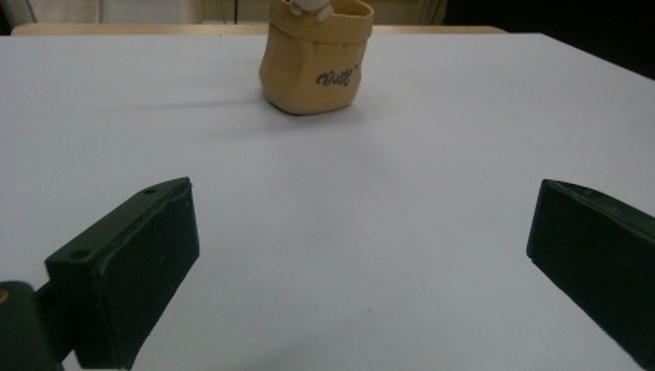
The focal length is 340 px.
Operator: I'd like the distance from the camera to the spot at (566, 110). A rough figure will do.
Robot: 37 centimeters
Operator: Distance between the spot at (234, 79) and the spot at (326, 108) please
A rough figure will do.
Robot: 9 centimeters
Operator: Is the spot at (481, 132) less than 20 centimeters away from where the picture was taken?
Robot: No
